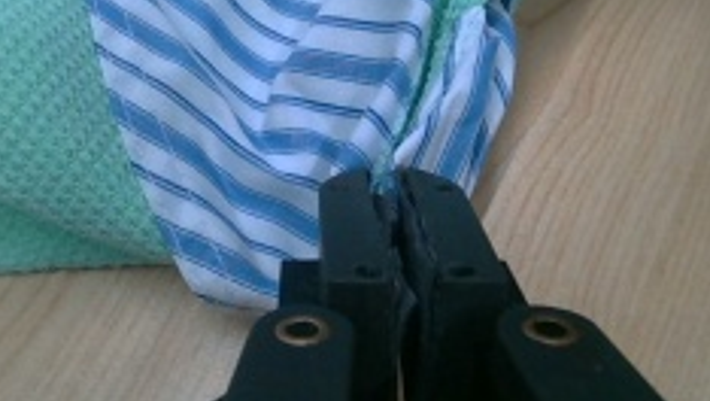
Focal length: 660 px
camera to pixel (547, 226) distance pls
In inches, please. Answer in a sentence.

Looking through the camera, pixel (547, 226) is about 5.1 in away.

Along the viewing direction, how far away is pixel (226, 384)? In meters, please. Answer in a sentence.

The range from the camera to pixel (226, 384) is 0.118 m.

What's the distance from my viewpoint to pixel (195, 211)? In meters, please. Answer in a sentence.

The camera sees pixel (195, 211) at a depth of 0.108 m.

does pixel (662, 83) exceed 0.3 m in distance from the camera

no

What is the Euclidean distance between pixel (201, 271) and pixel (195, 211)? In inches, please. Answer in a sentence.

The straight-line distance between pixel (201, 271) and pixel (195, 211) is 0.4 in.

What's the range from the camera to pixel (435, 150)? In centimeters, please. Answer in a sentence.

The camera is separated from pixel (435, 150) by 11.3 cm.

